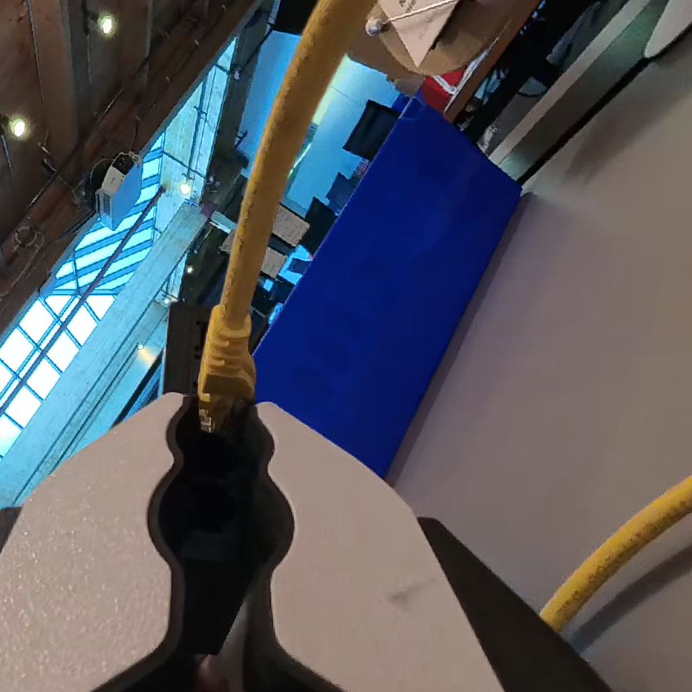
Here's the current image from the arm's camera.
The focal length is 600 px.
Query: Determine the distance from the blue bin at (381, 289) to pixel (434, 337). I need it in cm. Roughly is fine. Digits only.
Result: 5
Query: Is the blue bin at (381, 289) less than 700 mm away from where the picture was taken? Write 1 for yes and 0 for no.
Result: 1
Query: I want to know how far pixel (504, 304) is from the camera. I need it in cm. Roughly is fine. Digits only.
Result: 37
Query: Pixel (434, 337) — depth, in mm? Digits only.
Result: 404
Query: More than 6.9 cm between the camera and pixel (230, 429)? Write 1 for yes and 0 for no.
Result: 1
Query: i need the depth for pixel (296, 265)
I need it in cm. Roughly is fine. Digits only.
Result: 410
